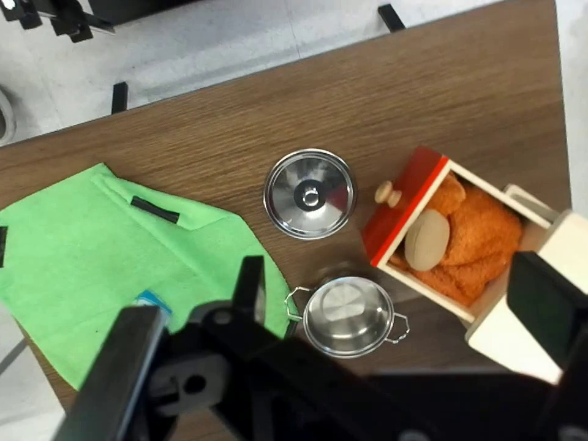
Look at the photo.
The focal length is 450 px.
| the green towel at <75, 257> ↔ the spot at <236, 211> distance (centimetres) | 17.5 |
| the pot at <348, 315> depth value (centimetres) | 51.3 |
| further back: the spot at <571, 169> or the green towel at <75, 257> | spot at <571, 169> |
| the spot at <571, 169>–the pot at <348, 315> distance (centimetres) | 108.4 |
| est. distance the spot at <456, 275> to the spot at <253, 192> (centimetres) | 21.9 |
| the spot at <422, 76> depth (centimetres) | 43.7 |
